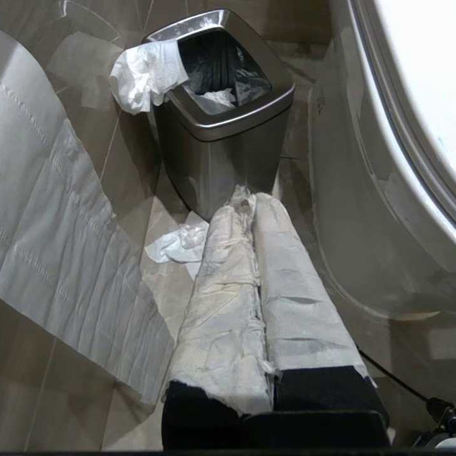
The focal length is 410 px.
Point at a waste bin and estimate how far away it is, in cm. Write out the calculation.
Location: (221, 146)
Endpoints: (156, 126), (293, 97)
Apparent size = √((293 - 156)² + (126 - 97)²) = 140 px
Actual size ≈ 22.4 cm
Distance from the camera = focal length · actual size / apparent size = 410 · 22.4 / 140 = 65.6 cm
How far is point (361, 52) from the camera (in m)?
0.45
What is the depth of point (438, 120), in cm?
35.2
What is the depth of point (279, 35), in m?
1.06
